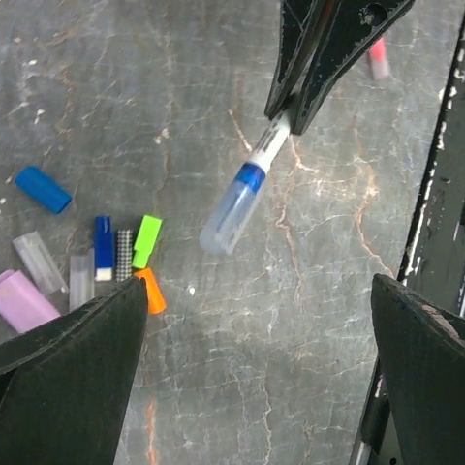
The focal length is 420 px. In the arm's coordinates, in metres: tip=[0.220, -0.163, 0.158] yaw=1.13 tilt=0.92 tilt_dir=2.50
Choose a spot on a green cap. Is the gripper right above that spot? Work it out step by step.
Green cap: pixel (149, 228)
Spot straight below the gripper: (205, 263)
Error right in the picture: about -0.038 m
Error up in the picture: about 0.024 m
Picture right, in the arm's axes = (cos(yaw), sin(yaw)) = (cos(1.13), sin(1.13)) = (0.427, 0.904)
Picture up, in the arm's axes = (-sin(yaw), cos(yaw)) = (-0.904, 0.427)
Move = error right * picture right + error up * picture up = -0.038 * (0.427, 0.904) + 0.024 * (-0.904, 0.427) = (-0.038, -0.024) m
Goal = tip + move = (0.220, -0.163) + (-0.038, -0.024) = (0.182, -0.187) m
Distance to move = sqrt((-0.038)^2 + (-0.024)^2) = 0.045 m
Lined up (within 0.02 m)? 0.045 >= 0.02, so no
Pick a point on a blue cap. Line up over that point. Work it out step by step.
Blue cap: pixel (32, 181)
Spot straight below the gripper: (205, 263)
Error right in the picture: about -0.106 m
Error up in the picture: about 0.052 m
Picture right, in the arm's axes = (cos(yaw), sin(yaw)) = (cos(1.13), sin(1.13)) = (0.427, 0.904)
Picture up, in the arm's axes = (-sin(yaw), cos(yaw)) = (-0.904, 0.427)
Move = error right * picture right + error up * picture up = -0.106 * (0.427, 0.904) + 0.052 * (-0.904, 0.427) = (-0.092, -0.074) m
Goal = tip + move = (0.220, -0.163) + (-0.092, -0.074) = (0.128, -0.237) m
Distance to move = sqrt((-0.092)^2 + (-0.074)^2) = 0.118 m
Already lined up (within 0.02 m)? 0.118 >= 0.02, so no
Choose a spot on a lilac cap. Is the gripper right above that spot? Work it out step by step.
Lilac cap: pixel (15, 297)
Spot straight below the gripper: (205, 263)
Error right in the picture: about -0.114 m
Error up in the picture: about -0.018 m
Picture right, in the arm's axes = (cos(yaw), sin(yaw)) = (cos(1.13), sin(1.13)) = (0.427, 0.904)
Picture up, in the arm's axes = (-sin(yaw), cos(yaw)) = (-0.904, 0.427)
Move = error right * picture right + error up * picture up = -0.114 * (0.427, 0.904) + (-0.018) * (-0.904, 0.427) = (-0.032, -0.111) m
Goal = tip + move = (0.220, -0.163) + (-0.032, -0.111) = (0.188, -0.274) m
Distance to move = sqrt((-0.032)^2 + (-0.111)^2) = 0.116 m
Lined up (within 0.02 m)? 0.116 >= 0.02, so no
